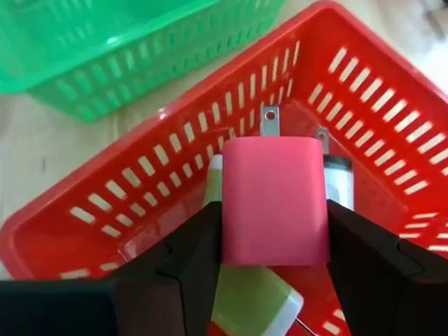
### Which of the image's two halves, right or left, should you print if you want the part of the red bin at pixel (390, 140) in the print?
right

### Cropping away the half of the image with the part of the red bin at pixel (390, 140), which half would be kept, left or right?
left

